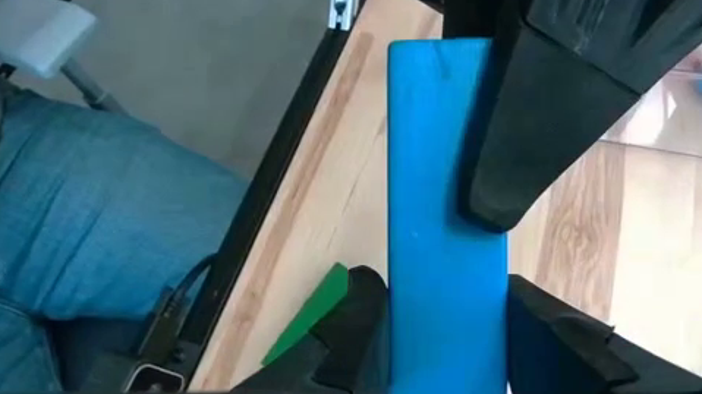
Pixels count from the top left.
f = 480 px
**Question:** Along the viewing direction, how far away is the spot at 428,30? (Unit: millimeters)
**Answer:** 396 mm or so.

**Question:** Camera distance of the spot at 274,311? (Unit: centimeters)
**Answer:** 30.7 cm.

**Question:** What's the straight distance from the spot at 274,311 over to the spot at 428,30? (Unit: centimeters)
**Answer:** Around 25.5 cm, point to point.

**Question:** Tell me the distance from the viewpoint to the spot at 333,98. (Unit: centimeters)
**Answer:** Roughly 37.9 cm from the viewpoint.

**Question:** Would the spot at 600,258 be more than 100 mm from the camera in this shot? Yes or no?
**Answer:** Yes

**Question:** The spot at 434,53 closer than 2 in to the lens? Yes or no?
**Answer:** No

